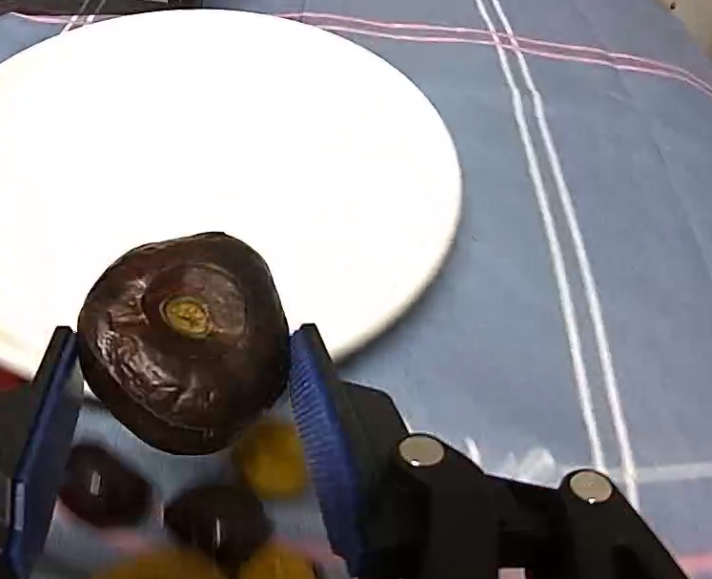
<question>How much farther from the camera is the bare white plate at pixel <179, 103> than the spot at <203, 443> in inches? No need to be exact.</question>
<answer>8</answer>
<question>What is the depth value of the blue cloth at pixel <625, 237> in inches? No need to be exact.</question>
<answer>11</answer>
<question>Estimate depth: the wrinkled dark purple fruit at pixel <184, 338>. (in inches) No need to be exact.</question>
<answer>4</answer>
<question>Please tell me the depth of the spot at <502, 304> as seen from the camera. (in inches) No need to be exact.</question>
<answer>10</answer>
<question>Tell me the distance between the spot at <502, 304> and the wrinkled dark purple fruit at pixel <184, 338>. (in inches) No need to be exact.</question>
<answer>7</answer>
